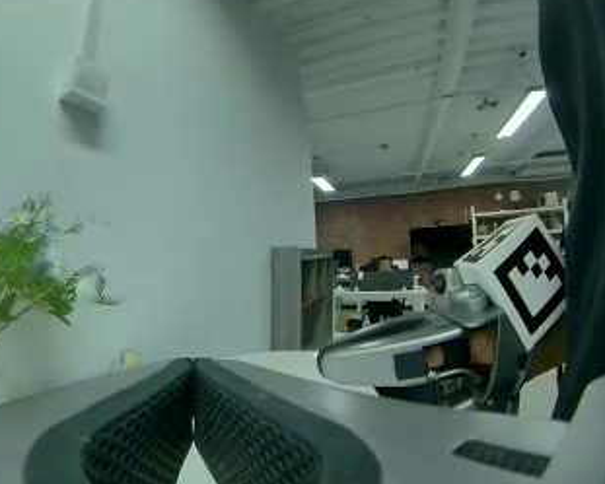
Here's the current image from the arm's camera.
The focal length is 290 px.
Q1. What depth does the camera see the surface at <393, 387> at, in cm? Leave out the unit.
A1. 20.9

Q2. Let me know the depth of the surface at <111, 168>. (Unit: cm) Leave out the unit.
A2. 50.5

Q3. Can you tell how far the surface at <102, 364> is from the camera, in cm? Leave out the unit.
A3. 46.9

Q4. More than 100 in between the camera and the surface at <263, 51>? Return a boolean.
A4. False

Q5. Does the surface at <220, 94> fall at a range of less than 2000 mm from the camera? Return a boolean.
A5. True

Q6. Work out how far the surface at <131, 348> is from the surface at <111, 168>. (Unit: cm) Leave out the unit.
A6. 40.7

